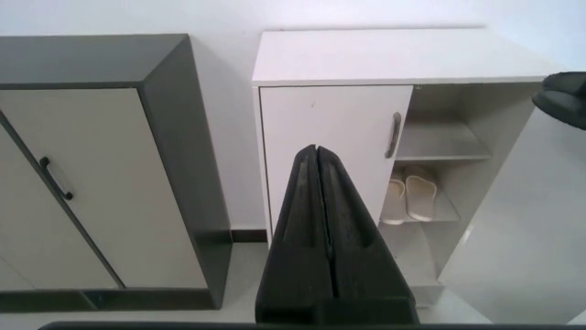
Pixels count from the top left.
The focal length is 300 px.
[INFO] viewer distance to the spot at pixel column 514, row 227: 64.5 cm.
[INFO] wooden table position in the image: Not in the image.
